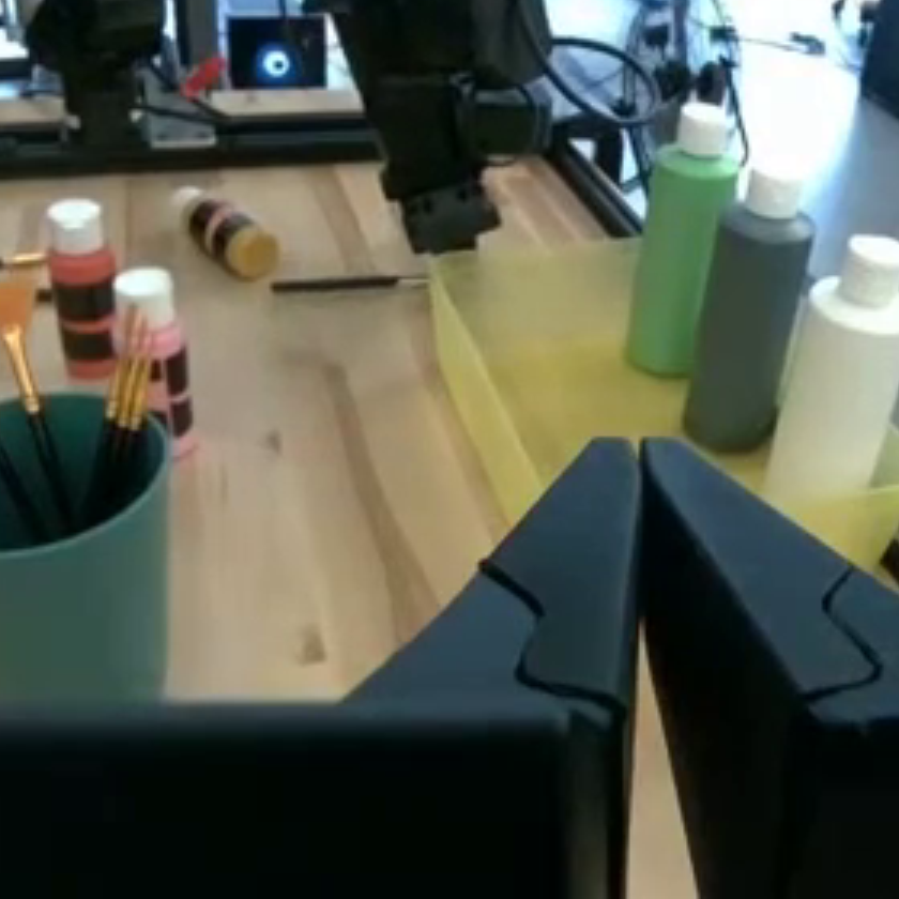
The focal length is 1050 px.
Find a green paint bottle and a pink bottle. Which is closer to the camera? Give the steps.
Green paint bottle: pixel (688, 174), depth: about 58.1 cm
Pink bottle: pixel (149, 284), depth: about 49.6 cm
Comparison: 49.6 < 58.1
Closer: pink bottle
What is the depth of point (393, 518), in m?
0.52
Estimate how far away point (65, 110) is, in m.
0.83
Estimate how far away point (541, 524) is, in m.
0.08
